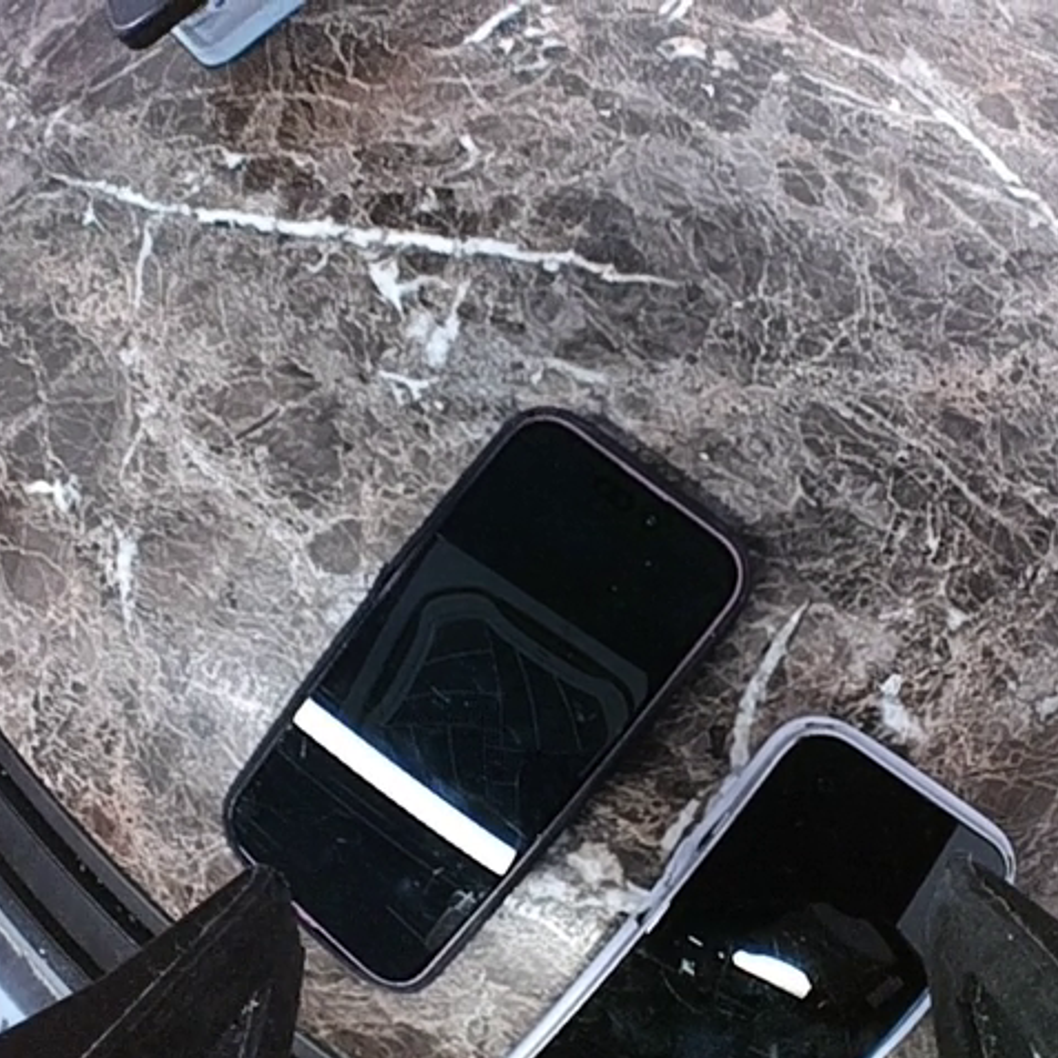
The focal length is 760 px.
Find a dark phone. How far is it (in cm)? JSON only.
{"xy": [555, 597], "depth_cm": 18.2}
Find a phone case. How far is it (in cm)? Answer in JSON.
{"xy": [566, 420], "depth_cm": 19.0}
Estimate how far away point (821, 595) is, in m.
0.19
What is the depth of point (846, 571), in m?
0.19
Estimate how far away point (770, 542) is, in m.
0.19
